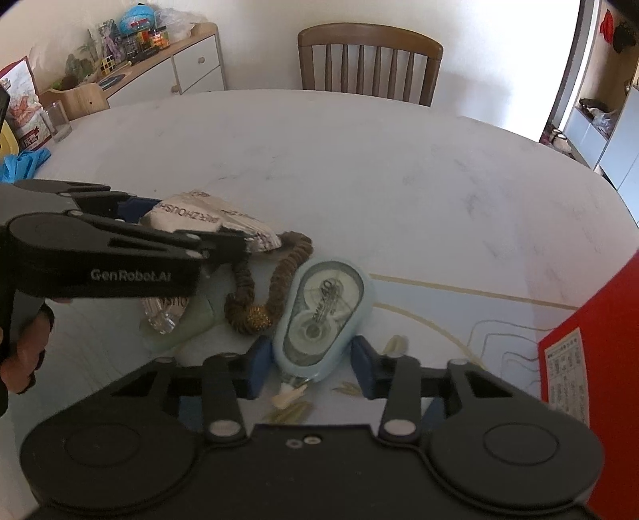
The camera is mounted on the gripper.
depth from camera for point (171, 461)
1. 4.3cm
2. 2.3cm
Answer:
1
Distance of point (155, 261) from the lens?
1. 6.8cm
2. 16.1cm
3. 10.5cm
4. 24.9cm
Answer:
3
Which one is deeper in the image, point (118, 174) or point (423, 351)?
1. point (423, 351)
2. point (118, 174)
Answer:
2
Find the distance between point (99, 241) and the camera.
1. 9.2cm
2. 4.7cm
Answer:
1
Can you tell how far point (559, 278) is from the camera?
1. 19.3cm
2. 41.3cm
Answer:
1
Is point (104, 134) at less than 15cm from the camera?
1. Yes
2. No
Answer:
2
